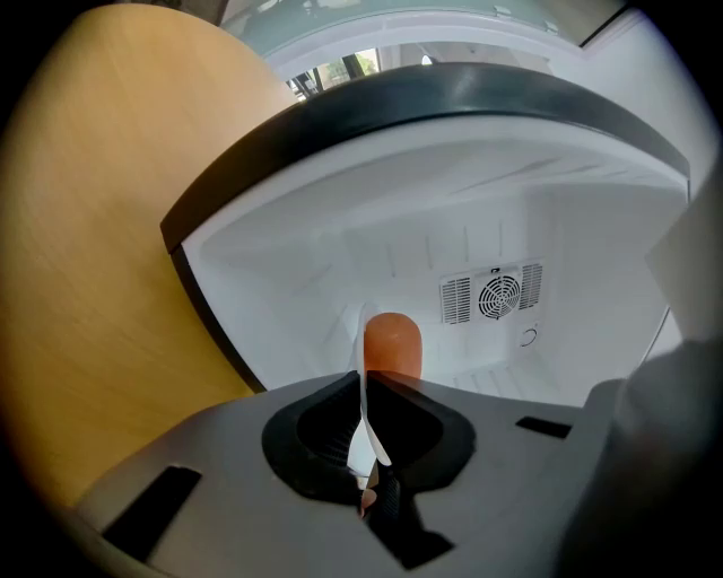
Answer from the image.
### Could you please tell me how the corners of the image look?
Dark, with black vignetting.

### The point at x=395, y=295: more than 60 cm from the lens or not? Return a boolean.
false

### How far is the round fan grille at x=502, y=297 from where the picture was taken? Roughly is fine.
25 cm.

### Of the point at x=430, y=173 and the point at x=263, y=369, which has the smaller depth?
The point at x=263, y=369, I think.

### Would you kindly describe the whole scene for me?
A wide-angle view from a gripper looks into an open white compartment with a dark rim and a vented panel on its inner wall. A rounded orange object is just beyond the black gripper fingers, next to a thin white item. A tan surface is on the left, and a bit of a window shows at the top.

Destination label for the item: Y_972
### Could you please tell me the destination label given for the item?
The destination label is Y_972.

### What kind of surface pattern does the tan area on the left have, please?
A faint wood-like grain.

